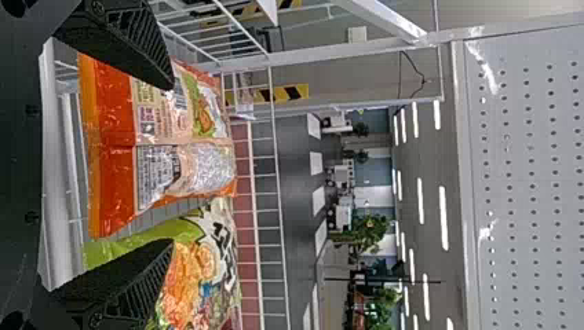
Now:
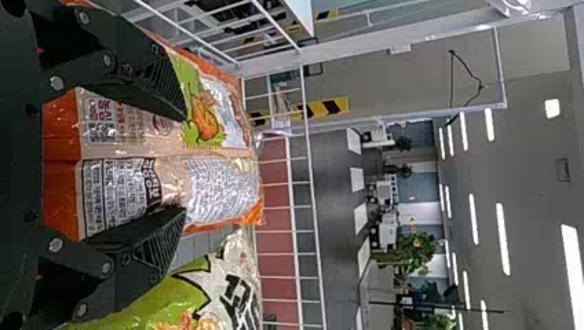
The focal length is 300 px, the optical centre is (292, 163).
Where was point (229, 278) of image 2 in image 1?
[215, 224]
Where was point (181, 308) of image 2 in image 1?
[188, 237]
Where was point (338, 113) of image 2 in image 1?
[298, 99]
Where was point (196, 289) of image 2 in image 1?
[196, 227]
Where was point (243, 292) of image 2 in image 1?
[225, 234]
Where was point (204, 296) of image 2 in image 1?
[201, 232]
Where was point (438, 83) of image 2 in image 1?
[390, 75]
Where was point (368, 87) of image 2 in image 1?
[327, 76]
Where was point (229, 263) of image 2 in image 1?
[215, 214]
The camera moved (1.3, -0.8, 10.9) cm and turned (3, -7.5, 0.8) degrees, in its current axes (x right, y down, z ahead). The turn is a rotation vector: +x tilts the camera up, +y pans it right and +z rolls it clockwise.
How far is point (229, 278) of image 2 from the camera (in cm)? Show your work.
Match in image 1: (215, 224)
Lens distortion: small
With the camera's turn undone = (215, 224) rotated by (-3, 7.5, -0.8) degrees = (256, 240)
Disparity in y = 240 - 278 = -38 px
Pixels from centre = 240 - 163 = 77 px
Depth = (focal length * move down - pixels from centre * move ahead) / disparity = (300 * (-0.8) - 77 * 10.9) / (-38) = (-240 - 839.3) / (-38) = -1079.3 / (-38) = 28.4 cm
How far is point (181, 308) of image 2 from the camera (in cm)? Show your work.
Match in image 1: (188, 237)
Lens distortion: small
With the camera's turn undone = (188, 237) rotated by (-3, 7.5, -0.8) degrees = (230, 252)
Disparity in y = 252 - 308 = -56 px
Pixels from centre = 252 - 163 = 89 px
Depth = (focal length * move down - pixels from centre * move ahead) / disparity = (300 * (-0.8) - 89 * 10.9) / (-56) = (-240 - 970.1) / (-56) = -1210.1 / (-56) = 21.6 cm
